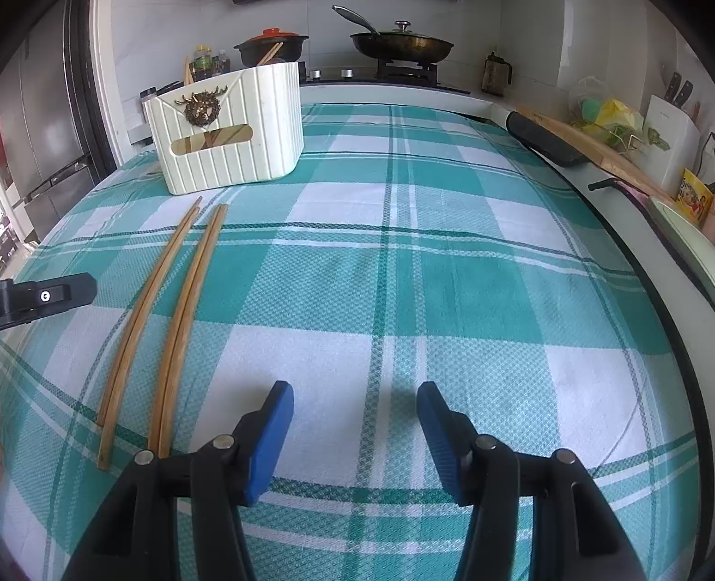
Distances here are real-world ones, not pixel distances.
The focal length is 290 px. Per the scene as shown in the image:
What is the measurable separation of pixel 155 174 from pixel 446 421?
1.618ft

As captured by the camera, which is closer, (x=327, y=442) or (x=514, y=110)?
(x=327, y=442)

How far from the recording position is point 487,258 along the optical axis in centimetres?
18.8

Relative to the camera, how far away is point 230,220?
22.3 centimetres

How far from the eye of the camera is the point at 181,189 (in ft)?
0.87

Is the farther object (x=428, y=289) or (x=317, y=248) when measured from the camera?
(x=317, y=248)

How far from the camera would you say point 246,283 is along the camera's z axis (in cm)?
17.0

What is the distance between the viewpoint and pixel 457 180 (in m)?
0.28

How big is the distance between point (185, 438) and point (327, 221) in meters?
0.18

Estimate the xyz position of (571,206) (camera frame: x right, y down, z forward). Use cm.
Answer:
(26.8, -11.2, 27.1)

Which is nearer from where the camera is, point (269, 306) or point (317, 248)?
point (269, 306)

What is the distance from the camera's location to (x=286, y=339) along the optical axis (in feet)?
0.47

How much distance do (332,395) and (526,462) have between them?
86mm

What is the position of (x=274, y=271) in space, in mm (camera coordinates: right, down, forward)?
(-53, -13, 178)

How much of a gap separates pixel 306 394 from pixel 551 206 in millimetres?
317

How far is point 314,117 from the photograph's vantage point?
0.49m

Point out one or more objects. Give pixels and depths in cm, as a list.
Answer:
- chopsticks (184, 325): 14.3 cm

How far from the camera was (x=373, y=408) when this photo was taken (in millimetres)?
117
